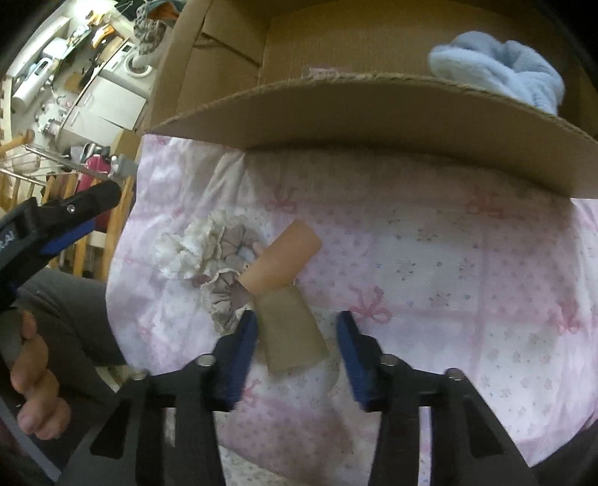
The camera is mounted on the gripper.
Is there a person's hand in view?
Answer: Yes, at the left.
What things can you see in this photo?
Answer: A cardboard box, a light blue fluffy item, scrunchies, an orange-tan piece, an olive-brown piece, a pink and white patterned cloth, black grippers and a person's hand.
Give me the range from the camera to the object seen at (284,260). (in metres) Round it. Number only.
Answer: 0.13
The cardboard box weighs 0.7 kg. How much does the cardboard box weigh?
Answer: 0.7 kg
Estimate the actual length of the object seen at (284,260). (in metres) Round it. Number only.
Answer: 0.05
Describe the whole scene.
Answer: A black gripper reaches over a pale pink and white patterned cloth where a few small items lie close together. An open cardboard box sits beyond them with a light blue fluffy item inside. At the left there is a person's hand, and a cluttered room shows in the background.
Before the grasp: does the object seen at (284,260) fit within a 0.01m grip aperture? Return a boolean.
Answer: false
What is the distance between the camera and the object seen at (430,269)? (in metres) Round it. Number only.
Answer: 0.11
